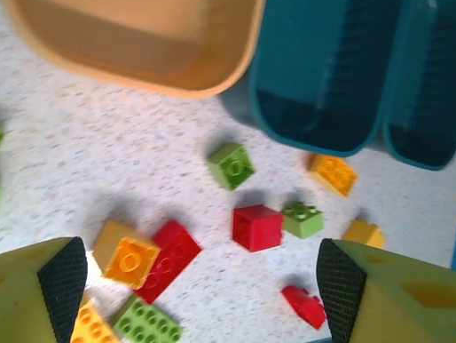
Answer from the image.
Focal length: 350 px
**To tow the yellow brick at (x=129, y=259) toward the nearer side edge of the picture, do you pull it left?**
yes

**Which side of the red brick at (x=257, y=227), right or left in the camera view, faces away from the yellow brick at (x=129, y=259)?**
right

